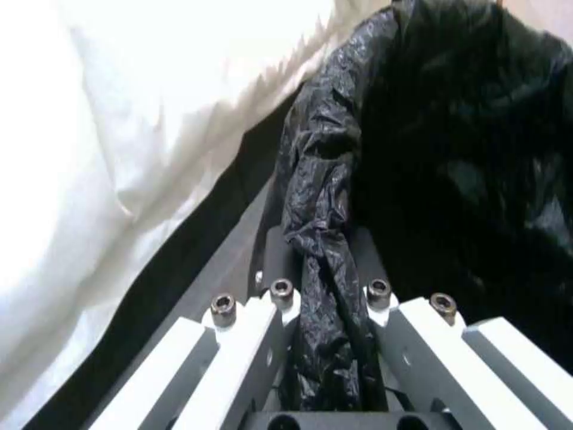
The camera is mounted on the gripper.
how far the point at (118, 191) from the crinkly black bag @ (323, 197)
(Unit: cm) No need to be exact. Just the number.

22

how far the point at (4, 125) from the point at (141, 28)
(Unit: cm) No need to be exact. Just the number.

14

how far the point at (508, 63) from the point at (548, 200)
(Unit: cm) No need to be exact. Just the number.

7

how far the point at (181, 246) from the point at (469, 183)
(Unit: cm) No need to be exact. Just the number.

33

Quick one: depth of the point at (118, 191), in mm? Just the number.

253

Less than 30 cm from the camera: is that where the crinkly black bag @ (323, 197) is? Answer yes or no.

yes

